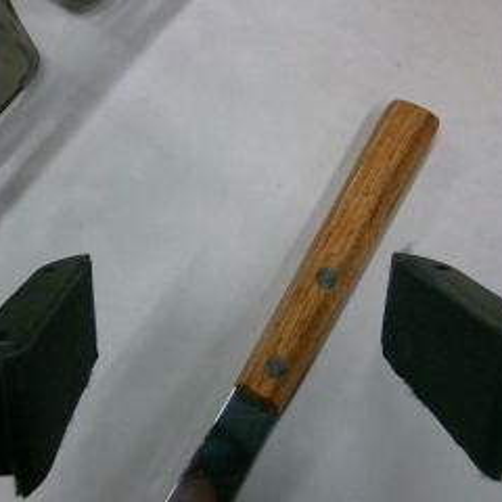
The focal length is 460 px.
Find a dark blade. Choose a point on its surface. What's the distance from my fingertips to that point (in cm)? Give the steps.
Where the fingertips would meet: pixel (243, 281), depth ~ 11.4 cm
Dark blade: pixel (218, 467), depth ~ 11.3 cm
Forward = object depth - fingertip depth = 11.3 - 11.4 = -0.1 cm
Right of the fingertips ~ -0.6 cm
Down from the fingertips ~ 4.7 cm
Straight-line distance = sqrt(forward**2 + right**2 + down**2) = sqrt((-0.1)**2 + (-0.6)**2 + 4.7**2) = 4.7 cm
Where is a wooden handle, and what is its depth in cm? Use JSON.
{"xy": [283, 354], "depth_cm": 11.7}
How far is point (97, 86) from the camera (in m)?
0.15
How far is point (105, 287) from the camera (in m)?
0.14
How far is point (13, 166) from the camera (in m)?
0.15
